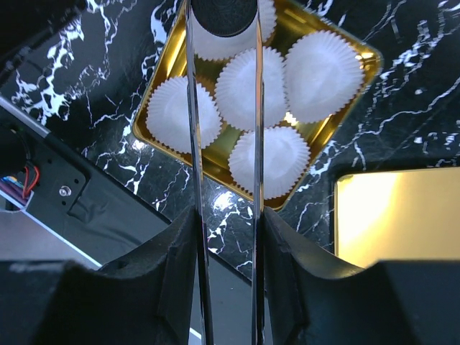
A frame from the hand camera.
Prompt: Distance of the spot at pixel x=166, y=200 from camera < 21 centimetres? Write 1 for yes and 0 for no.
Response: 0

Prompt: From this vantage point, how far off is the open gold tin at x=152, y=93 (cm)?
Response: I'd estimate 27.3 centimetres.

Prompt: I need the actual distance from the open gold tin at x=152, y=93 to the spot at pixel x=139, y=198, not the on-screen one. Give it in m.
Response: Close to 0.143 metres.

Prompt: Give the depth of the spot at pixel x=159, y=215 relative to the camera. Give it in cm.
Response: 35.9 centimetres.

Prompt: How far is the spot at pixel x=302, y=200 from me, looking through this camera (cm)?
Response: Approximately 32.6 centimetres.

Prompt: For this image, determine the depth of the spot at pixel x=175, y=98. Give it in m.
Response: Looks like 0.274 metres.

